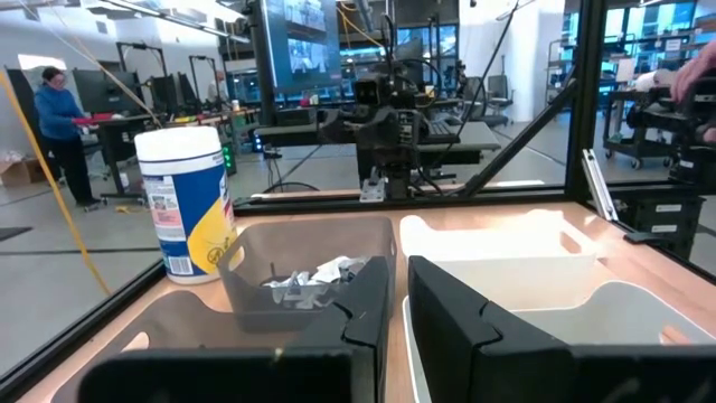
Between the spot at (x=406, y=101) and the spot at (x=43, y=214), the lens is nearest to the spot at (x=406, y=101).
Between the spot at (x=388, y=61) and the spot at (x=539, y=59), the lens is nearest to the spot at (x=388, y=61).
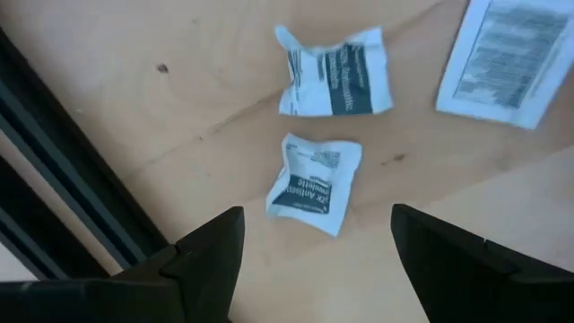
Between the spot at (x=356, y=177) and the spot at (x=227, y=260), the lens is nearest to the spot at (x=227, y=260).
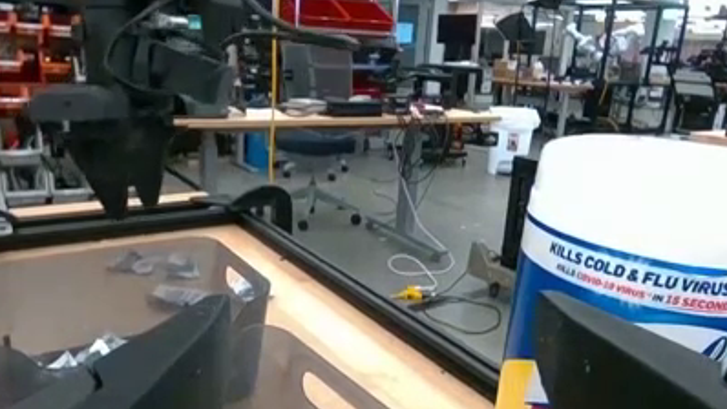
Between the spot at (x=315, y=6) and the spot at (x=22, y=68), the lens is nearest to the spot at (x=22, y=68).
